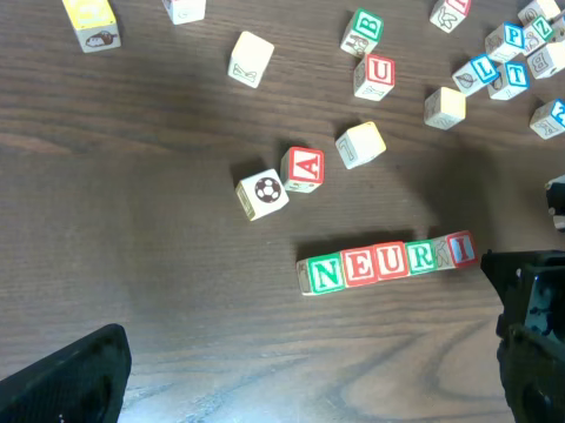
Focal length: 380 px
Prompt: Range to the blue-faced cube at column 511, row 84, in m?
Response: Roughly 0.425 meters from the viewpoint.

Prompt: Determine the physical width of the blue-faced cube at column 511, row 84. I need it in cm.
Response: roughly 3.7 centimeters

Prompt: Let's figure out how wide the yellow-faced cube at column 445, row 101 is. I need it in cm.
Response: That'd be about 4.0 centimeters.

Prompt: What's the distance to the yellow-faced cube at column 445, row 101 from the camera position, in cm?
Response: Depth: 38.6 centimeters.

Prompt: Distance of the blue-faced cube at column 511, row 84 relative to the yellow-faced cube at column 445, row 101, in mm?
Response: ~102 millimeters

